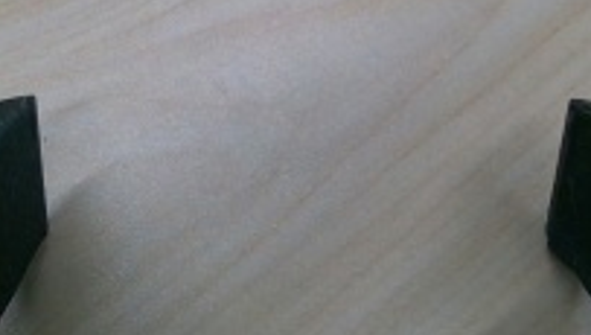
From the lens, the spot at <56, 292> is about 9.8 centimetres away.
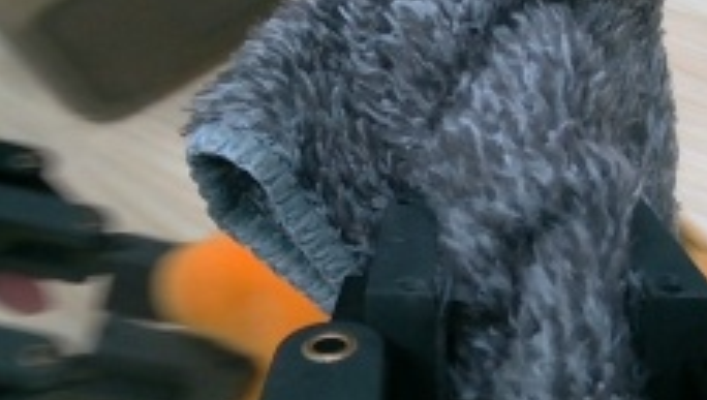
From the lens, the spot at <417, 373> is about 7.2 centimetres away.
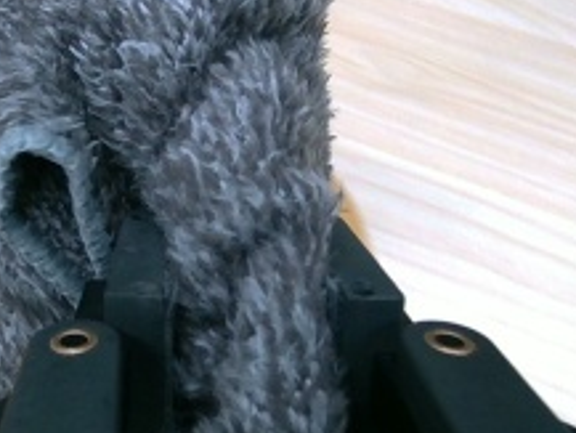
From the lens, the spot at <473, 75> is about 28.6 centimetres away.
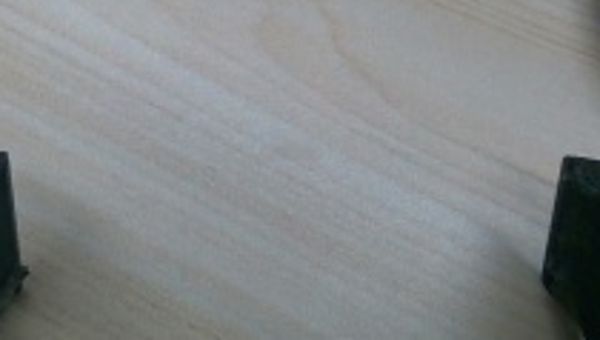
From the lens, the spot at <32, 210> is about 10.3 centimetres away.
